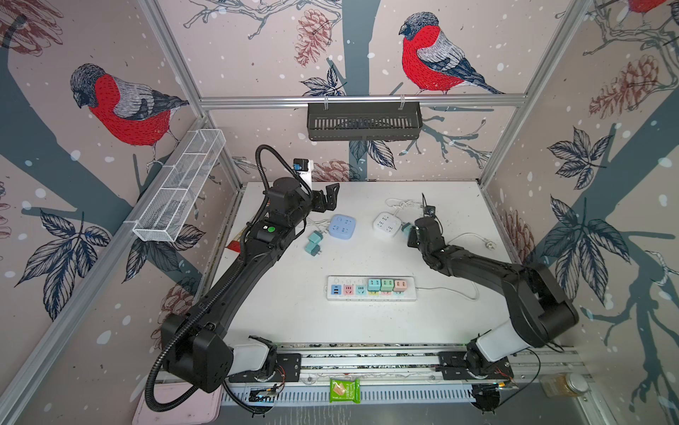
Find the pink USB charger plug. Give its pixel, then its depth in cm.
(400, 285), 83.3 cm
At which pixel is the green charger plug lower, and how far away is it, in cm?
(387, 284), 83.4 cm
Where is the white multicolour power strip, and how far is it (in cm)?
(355, 288), 87.6 cm
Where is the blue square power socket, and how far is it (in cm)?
(343, 226), 104.2 cm
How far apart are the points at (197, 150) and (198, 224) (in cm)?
28.1
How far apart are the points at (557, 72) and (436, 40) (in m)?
0.417
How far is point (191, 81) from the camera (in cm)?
88.1
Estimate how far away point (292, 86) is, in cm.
92.8
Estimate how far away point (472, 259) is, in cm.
60.2
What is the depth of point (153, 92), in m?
0.763
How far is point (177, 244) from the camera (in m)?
0.862
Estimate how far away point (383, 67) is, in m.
0.895
